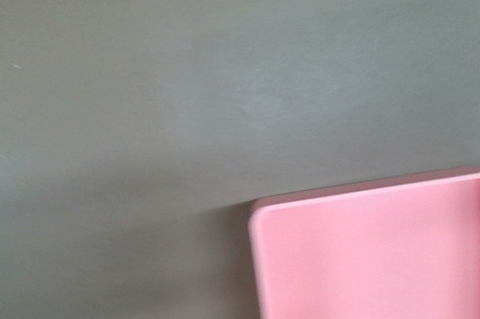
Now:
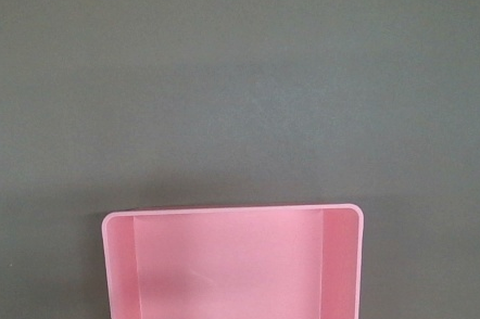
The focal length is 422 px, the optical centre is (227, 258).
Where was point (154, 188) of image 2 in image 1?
[278, 172]
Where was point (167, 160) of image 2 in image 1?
[291, 136]
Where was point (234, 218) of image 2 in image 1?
[372, 197]
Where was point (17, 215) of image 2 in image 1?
[122, 223]
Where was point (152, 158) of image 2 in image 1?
[274, 137]
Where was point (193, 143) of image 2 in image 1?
[321, 113]
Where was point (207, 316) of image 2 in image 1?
[345, 313]
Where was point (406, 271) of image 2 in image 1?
out of view
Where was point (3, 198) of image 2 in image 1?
[104, 205]
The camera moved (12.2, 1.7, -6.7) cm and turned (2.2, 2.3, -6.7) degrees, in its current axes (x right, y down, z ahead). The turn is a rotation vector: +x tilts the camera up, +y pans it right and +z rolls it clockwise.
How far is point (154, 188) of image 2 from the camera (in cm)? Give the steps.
Match in image 1: (278, 172)
Lens distortion: small
Corrected for the turn = (278, 172) rotated by (-2.2, -2.3, 6.7) degrees = (269, 195)
Shift in x = 269 - 154 = 115 px
Pixels from centre = 269 - 227 = 42 px
Depth = (focal length * move right - pixels from centre * move ahead) / shift = (422 * 12.2 - 42 * (-6.7)) / 115 = (5148.4 - (-281.4)) / 115 = 5429.8 / 115 = 47.2 cm
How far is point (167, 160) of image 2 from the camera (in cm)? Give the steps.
Match in image 1: (291, 136)
Lens distortion: small
Corrected for the turn = (291, 136) rotated by (-2.2, -2.3, 6.7) degrees = (286, 161)
Shift in x = 286 - 167 = 119 px
Pixels from centre = 286 - 227 = 59 px
Depth = (focal length * move right - pixels from centre * move ahead) / shift = (422 * 12.2 - 59 * (-6.7)) / 119 = (5148.4 - (-395.3)) / 119 = 5543.7 / 119 = 46.6 cm
